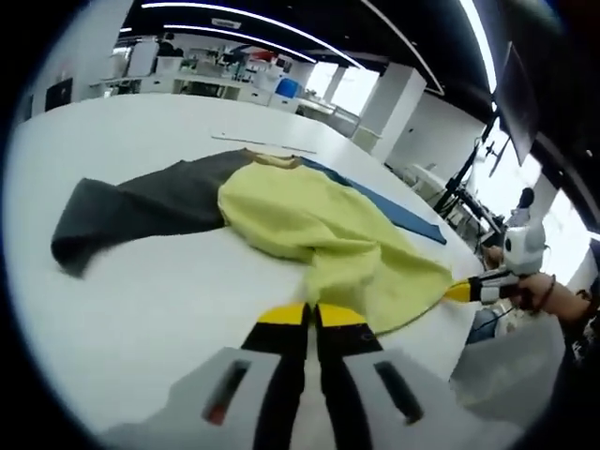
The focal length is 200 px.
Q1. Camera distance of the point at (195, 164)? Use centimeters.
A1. 26.6 centimeters

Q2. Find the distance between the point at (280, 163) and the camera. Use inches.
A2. 15.2 inches

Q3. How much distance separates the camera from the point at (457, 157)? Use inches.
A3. 144.2 inches

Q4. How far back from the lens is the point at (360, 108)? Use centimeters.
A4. 504.5 centimeters

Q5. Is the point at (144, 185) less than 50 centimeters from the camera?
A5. yes

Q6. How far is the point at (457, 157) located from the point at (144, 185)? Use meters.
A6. 5.427 meters

